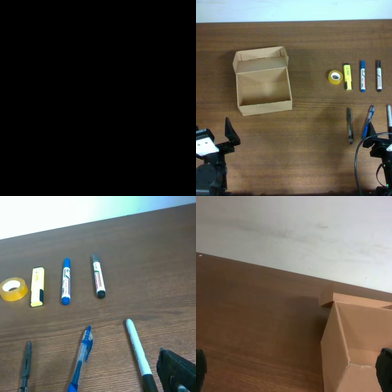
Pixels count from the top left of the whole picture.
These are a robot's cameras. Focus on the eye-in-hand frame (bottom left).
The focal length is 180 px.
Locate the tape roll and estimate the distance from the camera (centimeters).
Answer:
(12,289), 34.2 centimeters

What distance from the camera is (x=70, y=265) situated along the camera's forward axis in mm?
408

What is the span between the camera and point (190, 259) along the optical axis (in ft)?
1.31

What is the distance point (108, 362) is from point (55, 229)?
472mm

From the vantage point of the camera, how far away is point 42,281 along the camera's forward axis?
352 mm

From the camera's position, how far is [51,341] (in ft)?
0.87

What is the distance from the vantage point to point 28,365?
9.14 inches

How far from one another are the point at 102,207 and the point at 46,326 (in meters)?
0.45

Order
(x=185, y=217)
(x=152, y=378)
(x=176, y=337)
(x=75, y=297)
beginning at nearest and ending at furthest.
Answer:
1. (x=152, y=378)
2. (x=176, y=337)
3. (x=75, y=297)
4. (x=185, y=217)

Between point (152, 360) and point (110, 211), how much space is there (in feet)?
1.64

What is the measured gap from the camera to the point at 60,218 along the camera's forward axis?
55.9 centimetres

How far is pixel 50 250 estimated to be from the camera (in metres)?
0.47

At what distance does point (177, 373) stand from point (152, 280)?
288mm

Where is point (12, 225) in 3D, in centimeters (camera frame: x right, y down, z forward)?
(-27.3, -22.2, 53.2)

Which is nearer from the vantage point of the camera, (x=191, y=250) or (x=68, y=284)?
(x=68, y=284)

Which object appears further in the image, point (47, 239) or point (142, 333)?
point (47, 239)

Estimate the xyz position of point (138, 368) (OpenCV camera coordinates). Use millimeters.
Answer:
(50, 95, 232)

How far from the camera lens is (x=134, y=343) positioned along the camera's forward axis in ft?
0.82
